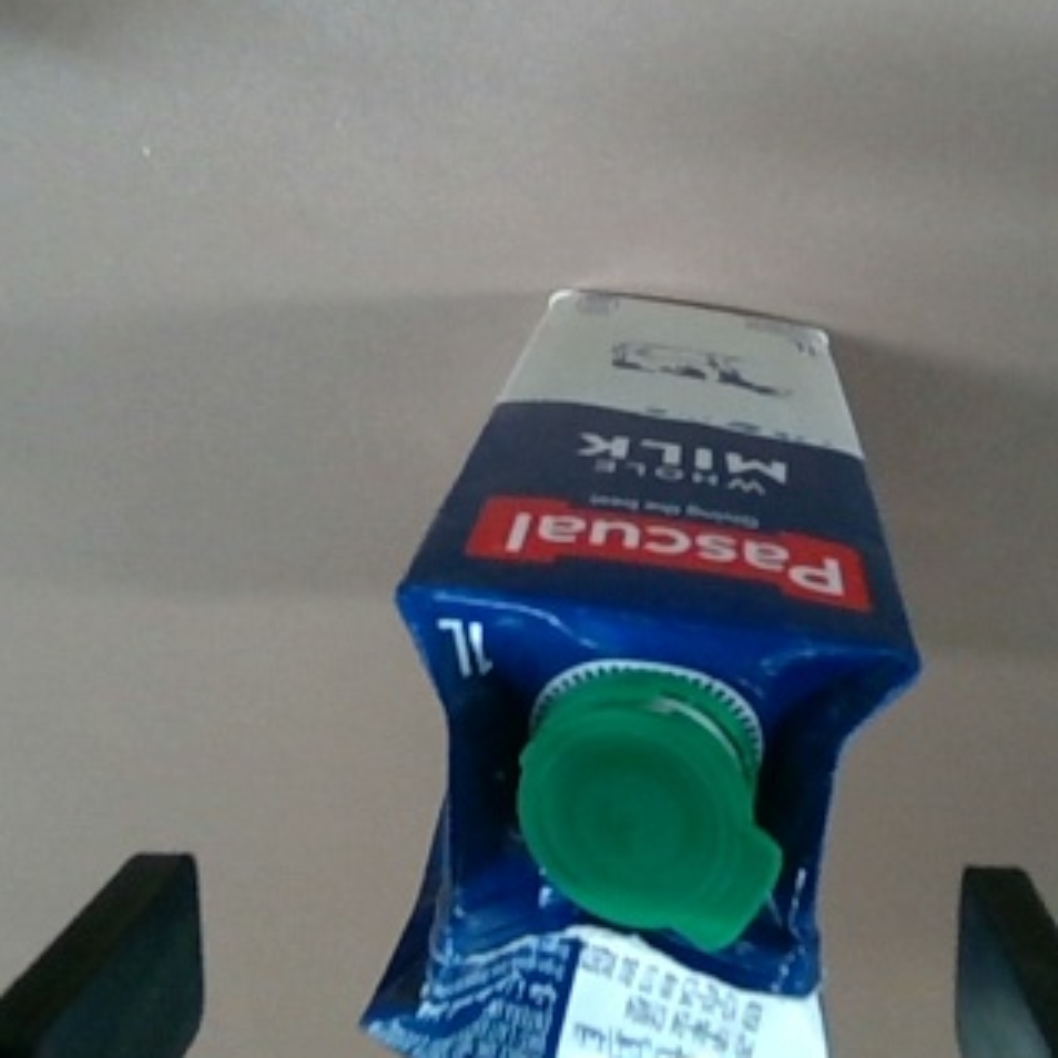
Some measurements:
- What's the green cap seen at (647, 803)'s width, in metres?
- 0.033 m
